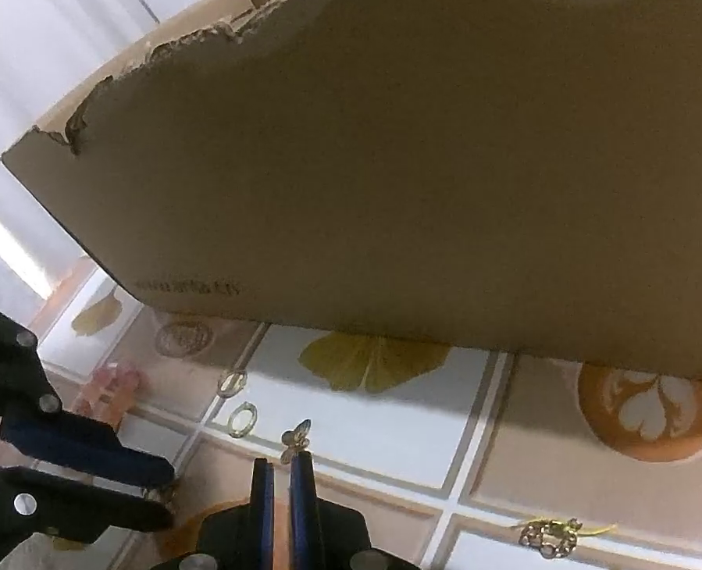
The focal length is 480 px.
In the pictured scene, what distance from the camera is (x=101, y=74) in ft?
0.69

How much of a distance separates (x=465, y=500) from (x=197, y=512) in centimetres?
8.5

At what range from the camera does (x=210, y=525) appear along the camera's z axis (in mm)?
86

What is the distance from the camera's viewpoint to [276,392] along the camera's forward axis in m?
0.16

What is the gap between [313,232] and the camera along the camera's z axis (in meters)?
0.13

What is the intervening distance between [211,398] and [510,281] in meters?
0.12

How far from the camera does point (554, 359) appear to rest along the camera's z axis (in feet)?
0.42

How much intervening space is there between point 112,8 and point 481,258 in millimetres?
1752

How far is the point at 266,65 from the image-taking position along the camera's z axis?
0.288 feet

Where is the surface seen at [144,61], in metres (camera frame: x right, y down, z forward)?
(-0.045, -0.054, 0.096)

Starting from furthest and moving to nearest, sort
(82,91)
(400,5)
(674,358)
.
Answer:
(82,91), (674,358), (400,5)

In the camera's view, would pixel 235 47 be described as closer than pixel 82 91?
Yes

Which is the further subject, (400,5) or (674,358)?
(674,358)

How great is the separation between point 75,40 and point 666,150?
1.64 m

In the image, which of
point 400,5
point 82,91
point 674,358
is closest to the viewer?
point 400,5

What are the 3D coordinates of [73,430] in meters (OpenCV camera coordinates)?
(-0.087, 0.044, 0.128)

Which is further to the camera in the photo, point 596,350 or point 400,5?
point 596,350

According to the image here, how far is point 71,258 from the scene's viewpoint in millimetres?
1215

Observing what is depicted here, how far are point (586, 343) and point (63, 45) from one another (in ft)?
5.26

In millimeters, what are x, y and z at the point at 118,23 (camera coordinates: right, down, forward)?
(-743, -936, 1340)

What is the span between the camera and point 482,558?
96 millimetres

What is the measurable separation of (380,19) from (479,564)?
113 millimetres

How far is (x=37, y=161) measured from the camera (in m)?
0.15
